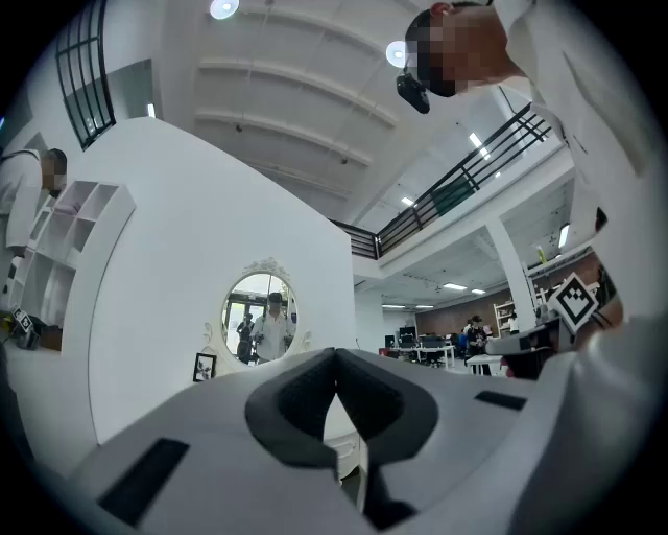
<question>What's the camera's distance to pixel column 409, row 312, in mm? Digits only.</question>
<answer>5815</answer>
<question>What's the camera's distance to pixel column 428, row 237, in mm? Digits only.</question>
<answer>2474</answer>
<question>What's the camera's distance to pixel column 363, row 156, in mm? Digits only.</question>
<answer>4283</answer>
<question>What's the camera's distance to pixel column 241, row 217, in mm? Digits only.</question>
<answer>1048</answer>
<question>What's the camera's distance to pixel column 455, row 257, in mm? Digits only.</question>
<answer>3024</answer>
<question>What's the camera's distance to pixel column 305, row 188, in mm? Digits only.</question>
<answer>5018</answer>
